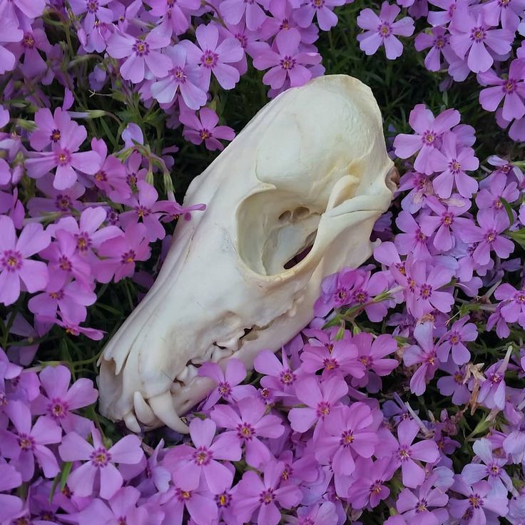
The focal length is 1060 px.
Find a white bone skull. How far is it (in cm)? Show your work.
Location: (252, 249)
Edges: (124, 420), (372, 95)
Span in pixels = sqrt((372 - 124)**2 + (420 - 95)**2) = 409 px
True span ~ 12.2 cm
Distance from the camera = focal length * true span / span in pixels = 1060 * 12.2 / 409 = 31.6 cm
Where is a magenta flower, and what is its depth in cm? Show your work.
Location: (98, 462)
Edges: (63, 460), (143, 455)
Span in pixels = sqrt((143 - 63)**2 + (460 - 455)**2) = 80 px
True span ~ 2.2 cm
Distance from the camera = focal length * true span / span in pixels = 1060 * 2.2 / 80 = 29.1 cm
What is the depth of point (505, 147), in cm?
37.4
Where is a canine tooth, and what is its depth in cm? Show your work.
Location: (167, 412)
Edges: (155, 396), (184, 433)
Span in pixels = sqrt((184 - 155)**2 + (433 - 396)**2) = 47 px
True span ~ 1.4 cm
Distance from the camera = focal length * true span / span in pixels = 1060 * 1.4 / 47 = 31.6 cm
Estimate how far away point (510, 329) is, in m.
0.344
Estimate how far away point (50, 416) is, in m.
0.297
